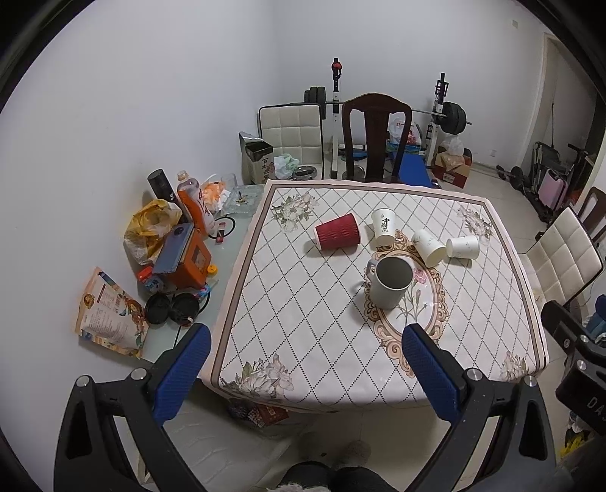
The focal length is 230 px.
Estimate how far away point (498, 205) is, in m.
1.747
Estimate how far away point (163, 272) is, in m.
0.456
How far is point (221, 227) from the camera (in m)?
0.711
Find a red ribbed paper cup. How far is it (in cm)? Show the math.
Location: (339, 233)
Endpoints: (315, 237), (358, 228)
Apparent size = √((358 − 315)² + (237 − 228)²) = 44 px
Actual size ≈ 10.9 cm
Distance = focal length × actual size / apparent size = 230 × 10.9 / 44 = 57.0 cm
